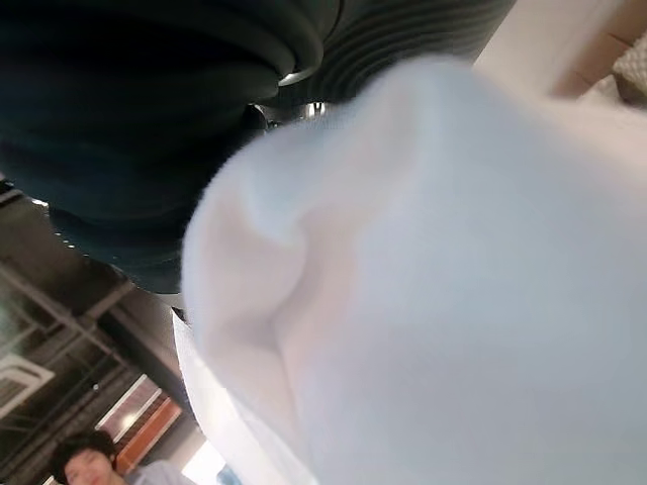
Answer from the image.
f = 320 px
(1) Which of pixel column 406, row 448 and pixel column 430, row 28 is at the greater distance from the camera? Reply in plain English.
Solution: Checking pixel column 406, row 448 against pixel column 430, row 28, the farther from the camera turns out to be pixel column 430, row 28.
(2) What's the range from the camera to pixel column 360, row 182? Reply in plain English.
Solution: From the lens, pixel column 360, row 182 is about 8.3 centimetres away.
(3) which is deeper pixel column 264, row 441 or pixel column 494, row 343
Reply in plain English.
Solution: Of pixel column 264, row 441 and pixel column 494, row 343, the more remote from the camera is pixel column 264, row 441.
